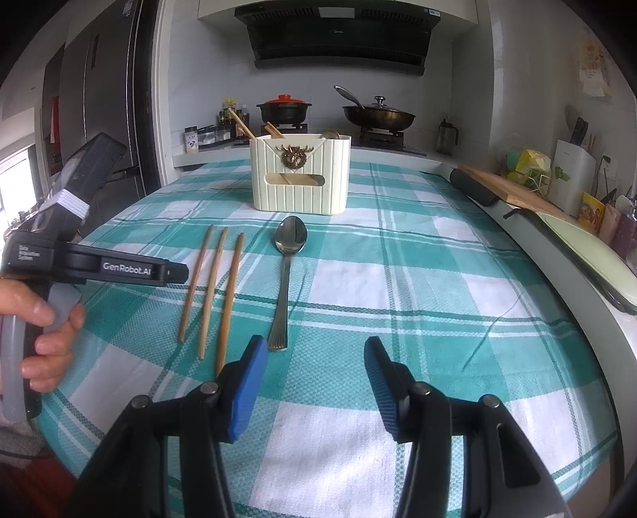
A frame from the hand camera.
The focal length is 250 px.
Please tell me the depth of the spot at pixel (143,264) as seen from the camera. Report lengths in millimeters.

132 millimeters from the camera.

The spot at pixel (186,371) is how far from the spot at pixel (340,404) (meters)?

About 0.115 meters.

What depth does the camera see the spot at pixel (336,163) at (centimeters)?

It's roughly 34.2 centimeters from the lens.

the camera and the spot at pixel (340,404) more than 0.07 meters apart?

Yes

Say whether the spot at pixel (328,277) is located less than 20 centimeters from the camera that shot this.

No

